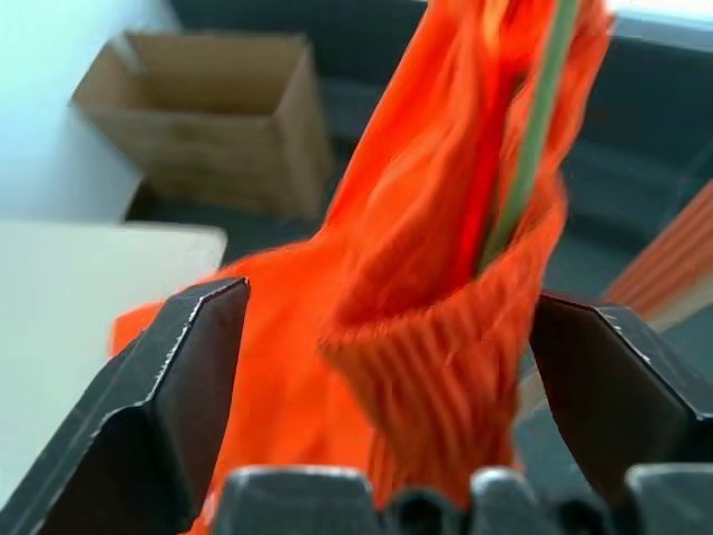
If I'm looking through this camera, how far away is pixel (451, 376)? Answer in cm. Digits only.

7.5

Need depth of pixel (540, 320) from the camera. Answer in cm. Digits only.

8.8

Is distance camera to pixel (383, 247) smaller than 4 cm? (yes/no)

no

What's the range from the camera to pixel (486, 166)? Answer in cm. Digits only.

8.3

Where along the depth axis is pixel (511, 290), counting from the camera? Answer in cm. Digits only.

7.5

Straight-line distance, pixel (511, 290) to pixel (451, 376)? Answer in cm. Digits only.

1.8

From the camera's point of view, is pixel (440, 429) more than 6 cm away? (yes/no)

yes

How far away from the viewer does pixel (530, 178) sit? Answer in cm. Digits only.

7.5

